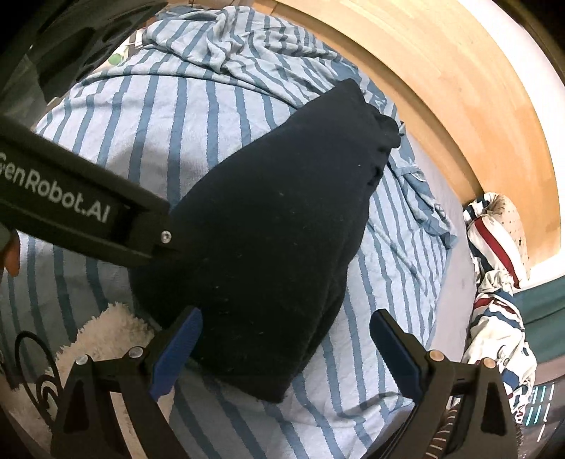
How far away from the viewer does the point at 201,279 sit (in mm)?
129

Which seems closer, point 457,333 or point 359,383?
point 359,383

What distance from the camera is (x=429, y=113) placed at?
0.42 metres

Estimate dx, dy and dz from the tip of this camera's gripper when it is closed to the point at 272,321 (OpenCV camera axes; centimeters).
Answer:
(-0.8, 1.1, 0.1)

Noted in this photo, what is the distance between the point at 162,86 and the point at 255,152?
0.19 metres

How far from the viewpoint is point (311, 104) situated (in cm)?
25.7

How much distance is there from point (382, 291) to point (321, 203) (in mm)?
161

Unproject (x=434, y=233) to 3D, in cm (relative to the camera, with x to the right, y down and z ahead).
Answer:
(32.3, -2.6, 38.3)

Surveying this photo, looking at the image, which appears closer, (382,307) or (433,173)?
(382,307)

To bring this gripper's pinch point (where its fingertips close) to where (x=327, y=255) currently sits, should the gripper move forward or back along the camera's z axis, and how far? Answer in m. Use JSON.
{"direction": "forward", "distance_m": 0.051}

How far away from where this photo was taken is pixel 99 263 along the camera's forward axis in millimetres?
140

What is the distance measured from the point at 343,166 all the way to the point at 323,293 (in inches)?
6.03

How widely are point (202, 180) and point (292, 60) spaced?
1.194 ft

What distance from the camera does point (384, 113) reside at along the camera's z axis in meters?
0.42

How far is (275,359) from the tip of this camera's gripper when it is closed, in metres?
0.04

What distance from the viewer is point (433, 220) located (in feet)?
1.22

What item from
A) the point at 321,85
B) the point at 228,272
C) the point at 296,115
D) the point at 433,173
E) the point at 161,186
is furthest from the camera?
the point at 433,173

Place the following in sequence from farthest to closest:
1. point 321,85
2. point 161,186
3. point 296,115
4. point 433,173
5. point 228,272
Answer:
1. point 433,173
2. point 321,85
3. point 296,115
4. point 161,186
5. point 228,272

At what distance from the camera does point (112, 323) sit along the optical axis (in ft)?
0.42

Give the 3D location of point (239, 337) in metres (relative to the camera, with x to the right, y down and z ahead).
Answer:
(-0.026, 0.055, 0.122)

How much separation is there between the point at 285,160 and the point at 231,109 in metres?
0.13

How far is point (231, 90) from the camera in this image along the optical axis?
0.814 ft

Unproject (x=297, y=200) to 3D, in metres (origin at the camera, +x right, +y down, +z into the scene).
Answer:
(0.012, -0.040, 0.184)

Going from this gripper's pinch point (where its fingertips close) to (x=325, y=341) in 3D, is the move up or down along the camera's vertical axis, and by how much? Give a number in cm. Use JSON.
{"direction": "down", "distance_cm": 6.6}

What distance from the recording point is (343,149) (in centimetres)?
24.0

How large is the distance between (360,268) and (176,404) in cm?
25.9

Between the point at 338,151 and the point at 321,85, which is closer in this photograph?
the point at 338,151
